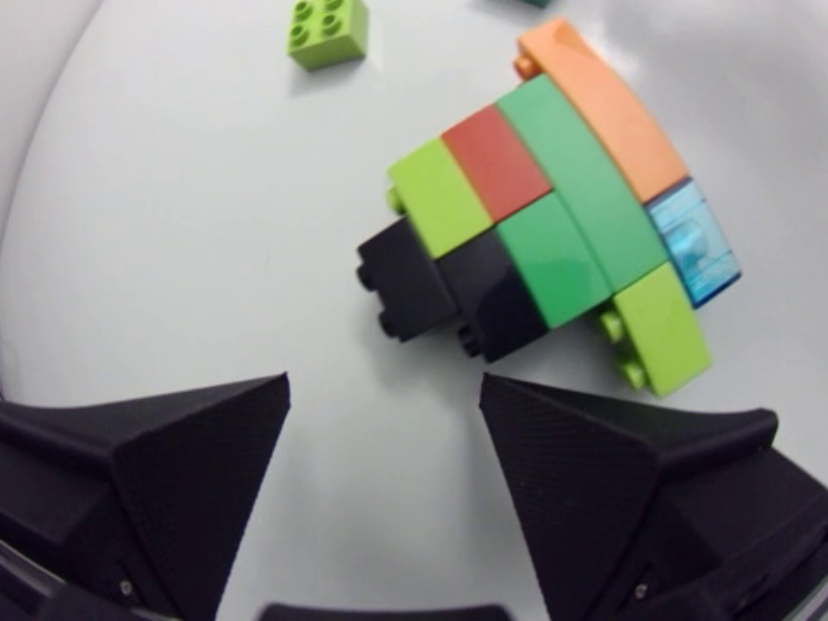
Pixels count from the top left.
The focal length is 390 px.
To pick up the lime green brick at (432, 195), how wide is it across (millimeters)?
19

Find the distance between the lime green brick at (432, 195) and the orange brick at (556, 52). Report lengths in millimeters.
59

